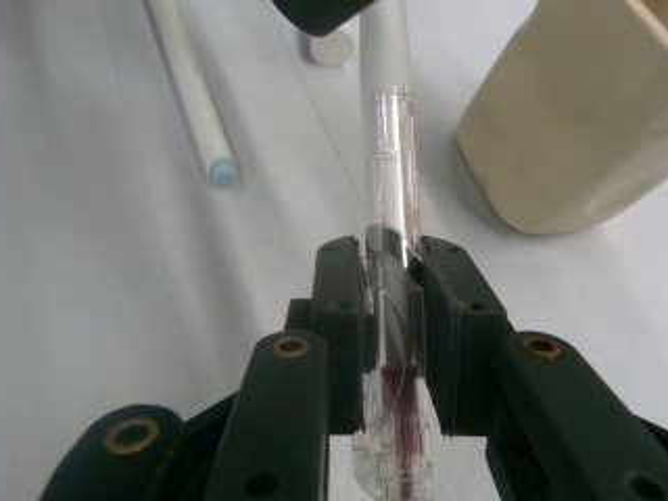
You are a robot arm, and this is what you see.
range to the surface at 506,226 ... 23.3 centimetres.
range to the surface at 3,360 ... 14.5 centimetres.
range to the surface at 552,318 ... 21.0 centimetres.
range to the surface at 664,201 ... 28.1 centimetres.
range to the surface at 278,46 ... 25.8 centimetres.
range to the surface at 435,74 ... 28.5 centimetres.
